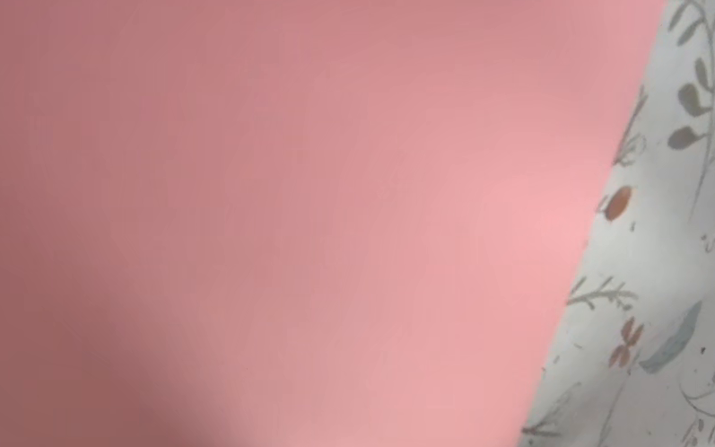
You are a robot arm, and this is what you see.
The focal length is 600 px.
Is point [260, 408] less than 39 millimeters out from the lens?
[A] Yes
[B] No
B
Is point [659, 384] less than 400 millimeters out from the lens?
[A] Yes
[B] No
A
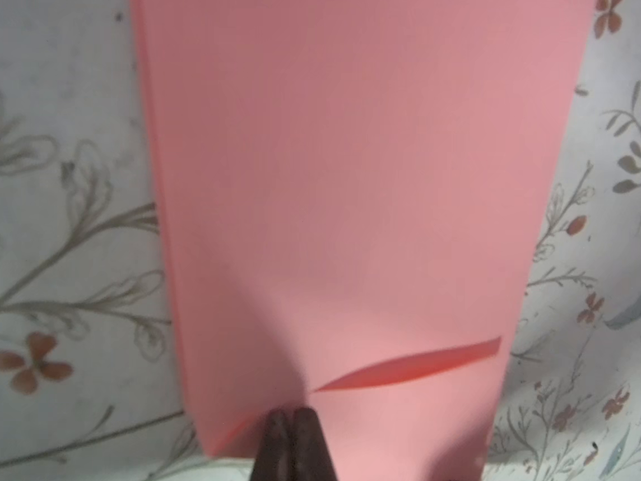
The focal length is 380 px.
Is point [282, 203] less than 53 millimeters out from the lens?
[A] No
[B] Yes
A
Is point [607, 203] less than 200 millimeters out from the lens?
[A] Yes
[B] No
A
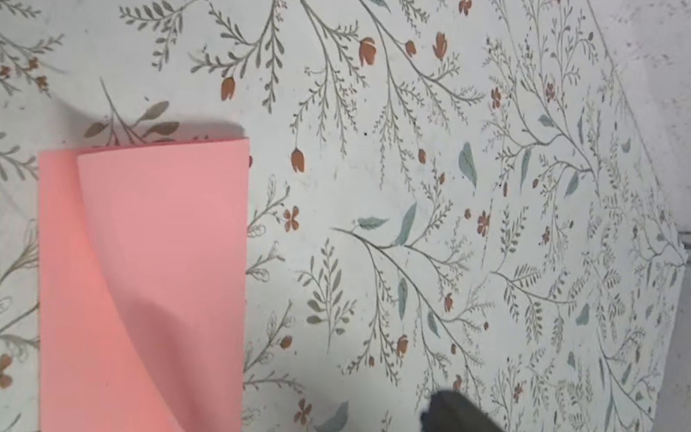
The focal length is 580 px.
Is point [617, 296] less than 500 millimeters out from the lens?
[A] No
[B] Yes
A
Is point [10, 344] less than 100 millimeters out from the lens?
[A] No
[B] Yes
A
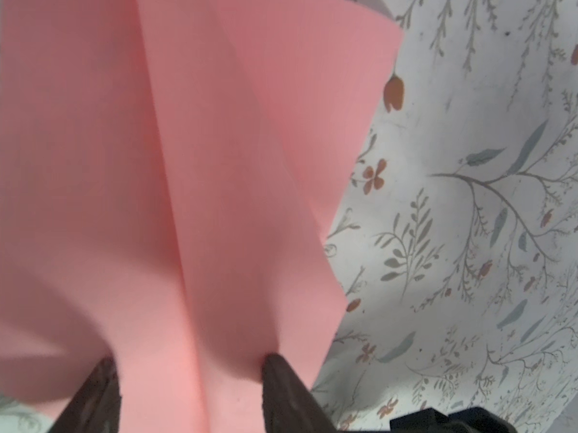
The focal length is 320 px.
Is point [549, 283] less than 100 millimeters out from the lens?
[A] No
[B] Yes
A
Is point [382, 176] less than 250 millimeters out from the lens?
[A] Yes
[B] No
A
